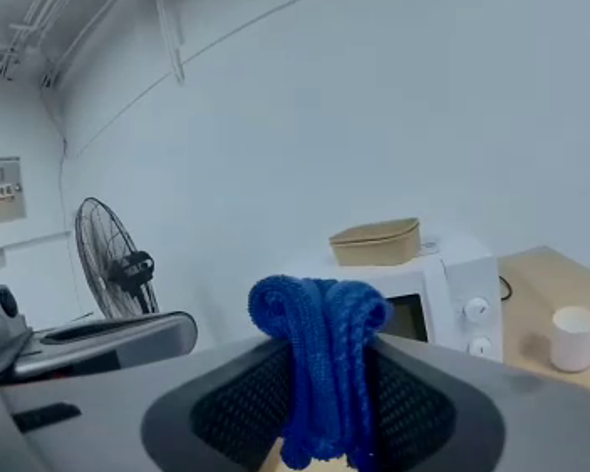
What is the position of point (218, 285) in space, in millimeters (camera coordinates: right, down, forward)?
(-483, 314, 1589)

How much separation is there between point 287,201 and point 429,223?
0.686 meters

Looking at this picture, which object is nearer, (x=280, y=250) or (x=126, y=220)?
(x=280, y=250)

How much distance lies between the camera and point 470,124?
2.766ft

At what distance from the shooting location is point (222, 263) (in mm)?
1536

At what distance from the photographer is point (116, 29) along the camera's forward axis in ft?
5.104

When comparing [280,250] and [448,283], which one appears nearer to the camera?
[448,283]

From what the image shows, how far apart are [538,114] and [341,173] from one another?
36.27 inches

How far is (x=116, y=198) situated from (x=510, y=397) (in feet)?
7.993

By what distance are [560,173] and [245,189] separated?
4.981 ft

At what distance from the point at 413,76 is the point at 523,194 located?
2.302 feet

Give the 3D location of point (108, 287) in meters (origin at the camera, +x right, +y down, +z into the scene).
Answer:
(-1.034, 0.292, 1.261)

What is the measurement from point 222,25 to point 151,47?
25.42 inches

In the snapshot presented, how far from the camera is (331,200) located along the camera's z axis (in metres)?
1.172

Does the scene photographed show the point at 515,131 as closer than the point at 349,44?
Yes

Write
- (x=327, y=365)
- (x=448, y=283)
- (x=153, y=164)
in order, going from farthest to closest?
(x=153, y=164) → (x=448, y=283) → (x=327, y=365)

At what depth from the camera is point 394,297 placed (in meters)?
0.389

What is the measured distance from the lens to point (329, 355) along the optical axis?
3.86 inches

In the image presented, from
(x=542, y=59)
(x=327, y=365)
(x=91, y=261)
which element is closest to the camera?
(x=327, y=365)

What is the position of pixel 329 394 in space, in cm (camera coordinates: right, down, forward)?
(1.3, 6.5, 9.5)

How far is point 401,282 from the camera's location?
0.377 metres

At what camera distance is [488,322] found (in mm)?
331

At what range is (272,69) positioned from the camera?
3.779 feet
